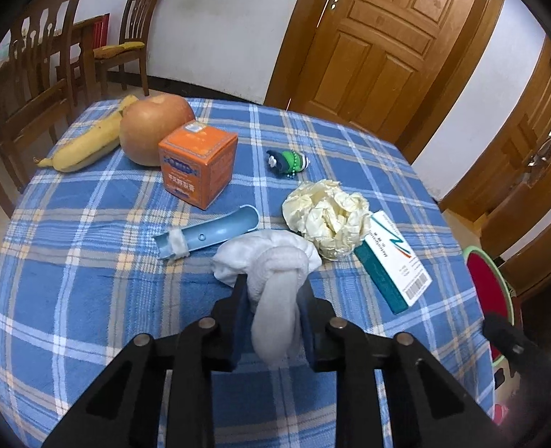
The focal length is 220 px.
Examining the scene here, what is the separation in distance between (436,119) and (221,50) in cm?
131.7

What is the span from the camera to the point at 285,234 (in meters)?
0.138

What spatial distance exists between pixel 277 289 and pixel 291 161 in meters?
0.145

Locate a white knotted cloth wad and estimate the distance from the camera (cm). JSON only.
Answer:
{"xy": [268, 253], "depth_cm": 11.7}

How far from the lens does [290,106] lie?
140.1cm

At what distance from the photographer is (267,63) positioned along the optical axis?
101.8 centimetres

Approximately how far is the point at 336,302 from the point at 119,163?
0.230 meters

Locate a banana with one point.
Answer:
(86, 142)

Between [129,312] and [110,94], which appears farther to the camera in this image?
[110,94]

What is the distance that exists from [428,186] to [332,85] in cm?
90.1

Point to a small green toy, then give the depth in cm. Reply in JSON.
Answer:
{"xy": [287, 161], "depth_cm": 21.1}

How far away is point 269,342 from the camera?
0.089 meters

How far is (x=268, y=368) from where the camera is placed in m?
0.115

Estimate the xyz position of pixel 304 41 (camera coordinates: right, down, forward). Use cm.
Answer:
(16.0, -102.8, 92.2)

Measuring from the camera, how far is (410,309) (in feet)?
0.541

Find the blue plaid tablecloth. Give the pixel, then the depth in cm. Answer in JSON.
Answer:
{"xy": [99, 275], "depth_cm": 11.2}

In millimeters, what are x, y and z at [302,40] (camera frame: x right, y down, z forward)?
(149, -1011, 902)

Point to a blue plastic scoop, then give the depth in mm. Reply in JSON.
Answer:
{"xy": [210, 235], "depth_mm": 156}

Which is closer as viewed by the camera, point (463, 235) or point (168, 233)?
point (168, 233)

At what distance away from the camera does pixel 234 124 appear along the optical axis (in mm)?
255

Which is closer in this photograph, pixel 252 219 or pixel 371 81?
pixel 252 219

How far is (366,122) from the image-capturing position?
127.0 centimetres

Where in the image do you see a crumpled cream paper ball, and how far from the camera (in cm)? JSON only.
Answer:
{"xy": [327, 219], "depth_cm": 14.3}
